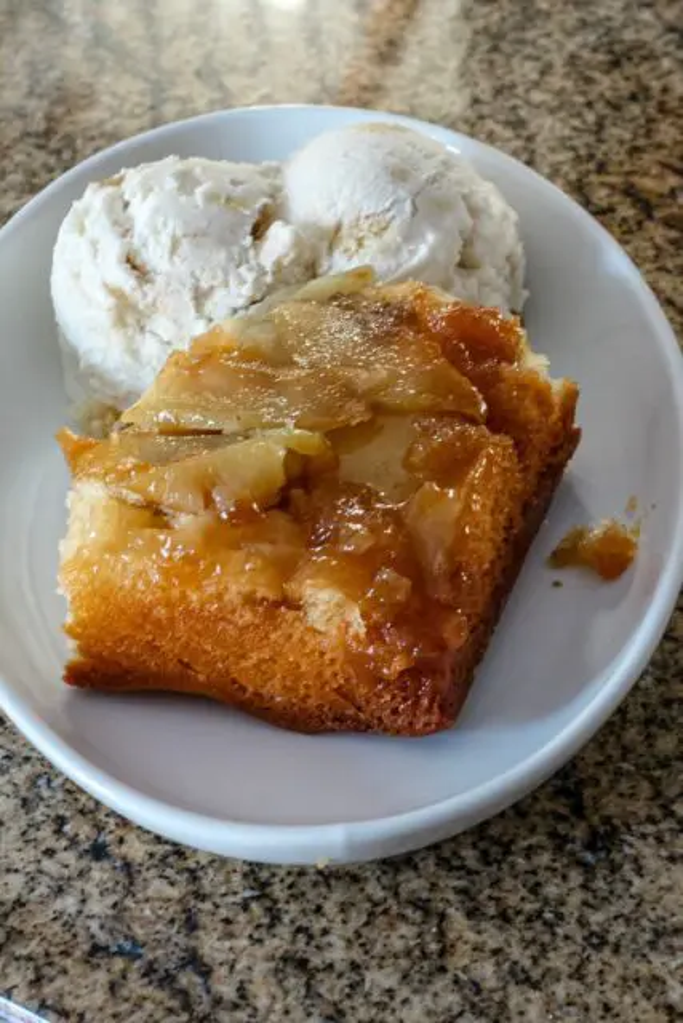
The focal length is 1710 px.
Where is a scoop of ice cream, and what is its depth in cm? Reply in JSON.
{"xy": [163, 266], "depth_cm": 33.7}
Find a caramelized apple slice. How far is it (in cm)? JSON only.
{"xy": [352, 349], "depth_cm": 31.1}
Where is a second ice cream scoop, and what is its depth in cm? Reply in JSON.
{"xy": [405, 213], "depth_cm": 33.9}
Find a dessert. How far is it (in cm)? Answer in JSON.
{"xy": [315, 509], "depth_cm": 29.4}
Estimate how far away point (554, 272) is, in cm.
35.6
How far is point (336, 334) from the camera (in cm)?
31.4
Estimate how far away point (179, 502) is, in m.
0.295
